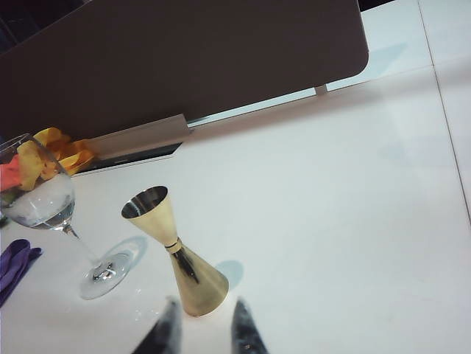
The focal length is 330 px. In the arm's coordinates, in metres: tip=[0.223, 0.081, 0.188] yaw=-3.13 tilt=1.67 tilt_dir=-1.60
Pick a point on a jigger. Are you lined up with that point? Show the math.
Jigger: pixel (177, 254)
Going straight down, the gripper lands: below the picture
Error right in the picture ≈ -0.096 m
Error up in the picture ≈ 0.181 m
Picture right, in the arm's axes = (cos(yaw), sin(yaw)) = (cos(-3.13), sin(-3.13)) = (-1.000, -0.012)
Picture up, in the arm's axes = (-sin(yaw), cos(yaw)) = (0.012, -1.000)
Move = error right × picture right + error up × picture up = -0.096 × (-1.000, -0.012) + 0.181 × (0.012, -1.000) = (0.098, -0.180) m
New position = tip + move = (0.223, 0.081) + (0.098, -0.180) = (0.321, -0.099) m
Distance to move = √(0.098² + (-0.180)²) = 0.205 m
Lined up (within 0.02 m)? 0.205 ≥ 0.02, so no
